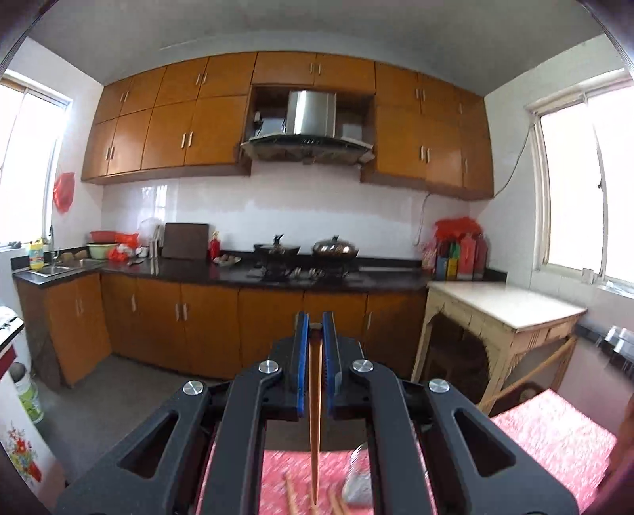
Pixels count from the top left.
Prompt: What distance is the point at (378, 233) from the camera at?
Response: It's roughly 1.93m from the lens.

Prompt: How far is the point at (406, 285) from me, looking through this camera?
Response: About 1.46m from the camera.

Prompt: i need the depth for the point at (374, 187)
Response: Maybe 1.88m.

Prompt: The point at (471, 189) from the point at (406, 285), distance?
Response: roughly 0.96m

